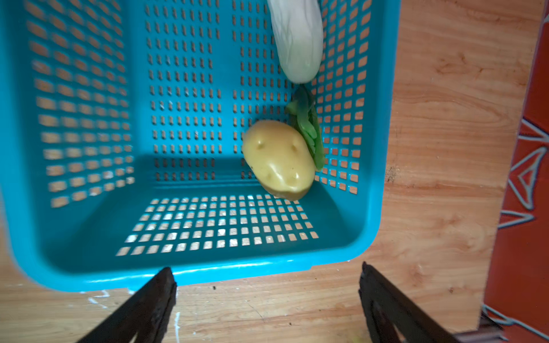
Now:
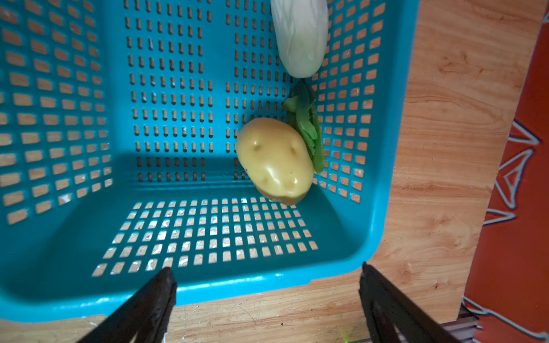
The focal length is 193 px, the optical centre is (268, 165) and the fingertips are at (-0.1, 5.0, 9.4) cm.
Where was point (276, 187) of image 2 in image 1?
[279, 182]
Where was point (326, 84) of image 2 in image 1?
[324, 87]
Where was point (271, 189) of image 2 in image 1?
[274, 184]
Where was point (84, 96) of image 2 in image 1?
[113, 105]
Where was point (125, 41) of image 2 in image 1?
[146, 57]
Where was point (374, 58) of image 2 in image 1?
[363, 61]
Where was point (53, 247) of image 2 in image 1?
[85, 231]
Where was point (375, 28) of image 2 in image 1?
[363, 34]
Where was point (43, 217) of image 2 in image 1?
[79, 205]
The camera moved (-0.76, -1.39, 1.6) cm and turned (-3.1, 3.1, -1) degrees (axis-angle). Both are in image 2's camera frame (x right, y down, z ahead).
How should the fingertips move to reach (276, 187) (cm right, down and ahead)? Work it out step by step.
Match in image 1: (279, 182)
Lens distortion: small
Without the rotation = (279, 182) rotated by (3.1, -3.1, 1) degrees = (268, 172)
Disparity in y = 172 − 187 = -15 px
Pixels from centre = 172 − 165 = 7 px
Depth = (focal length × move down − pixels from centre × move ahead) ÷ disparity = (193 × (-1.39) − 7 × 1.6) ÷ (-15) = (-268.27 − 11.2) ÷ (-15) = -279.47 ÷ (-15) = 18.6 cm
Right of the camera = (x − centre x) × depth ÷ focal length = (276 − 268) × 18.6 ÷ 193 = 0.8 cm
Down from the camera = (y − centre y) × depth ÷ focal length = (187 − 165) × 18.6 ÷ 193 = 2.1 cm
Offset = (right, down, depth) − fingertips = (0.8, 2.1, 18.6) − (-0.1, 5.0, 9.4) = (0.9, -2.9, 9.2) cm
If I closed now, would that point be between the fingertips? no
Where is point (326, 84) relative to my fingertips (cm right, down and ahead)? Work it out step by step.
Match in image 1: (324, 87)
Lens distortion: small
Without the rotation = (324, 87) rotated by (3.1, -3.1, 1) degrees = (315, 77)
Disparity in x = 315 − 326 = -11 px
Pixels from centre = 315 − 268 = 47 px
Depth = (focal length × move right − pixels from centre × move ahead) ÷ disparity = (193 × (-0.76) − 47 × 1.6) ÷ (-11) = (-146.68 − 75.2) ÷ (-11) = -221.88 ÷ (-11) = 20.2 cm
Right of the camera ≈ 6.2 cm
Down from the camera ≈ -8.0 cm
Offset = (right, down, depth) − fingertips = (6.2, -8.0, 20.2) − (-0.1, 5.0, 9.4) = (6.3, -13.0, 10.8) cm
If I closed now, would that point be between the fingertips? no
